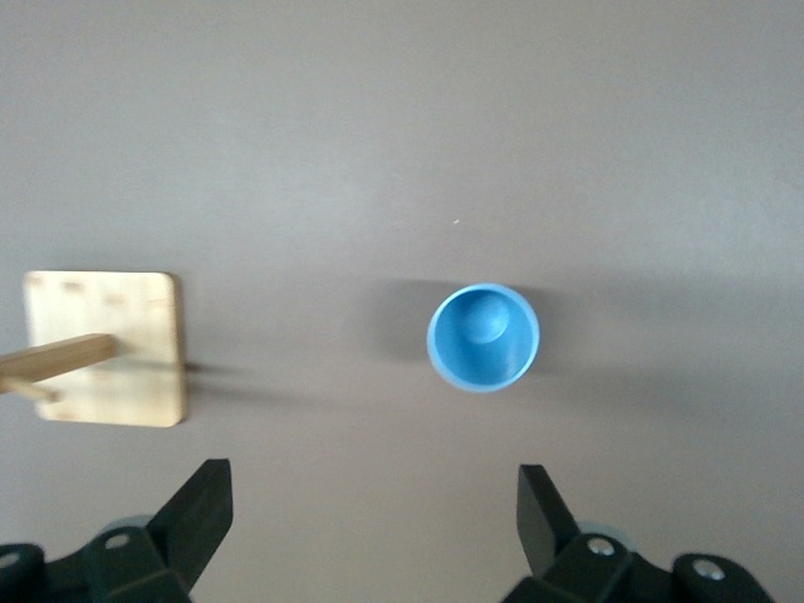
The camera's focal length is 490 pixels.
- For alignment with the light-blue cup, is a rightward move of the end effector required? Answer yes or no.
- Yes.
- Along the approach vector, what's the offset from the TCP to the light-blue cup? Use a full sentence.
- In the pointing direction, the distance still to close between the jaws and the light-blue cup is 29 centimeters.
